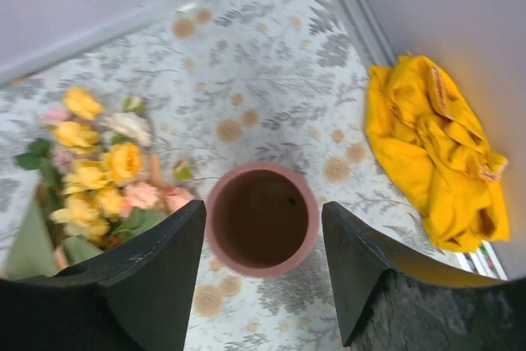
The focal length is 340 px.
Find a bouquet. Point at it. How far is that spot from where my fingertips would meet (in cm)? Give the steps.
Where the fingertips would meet: pixel (262, 207), depth: about 14.9 cm
Bouquet: pixel (106, 196), depth: about 48.9 cm
Forward = object depth - fingertip depth = 48.9 - 14.9 = 34.0 cm
Right of the fingertips: about -22.6 cm
Down from the fingertips: about 2.8 cm
Distance = sqrt(forward^2 + right^2 + down^2) = sqrt(34.0^2 + (-22.6)^2 + 2.8^2) = 40.9 cm
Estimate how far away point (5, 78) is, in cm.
59.8
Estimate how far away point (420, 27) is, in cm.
49.0
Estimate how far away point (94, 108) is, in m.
0.501
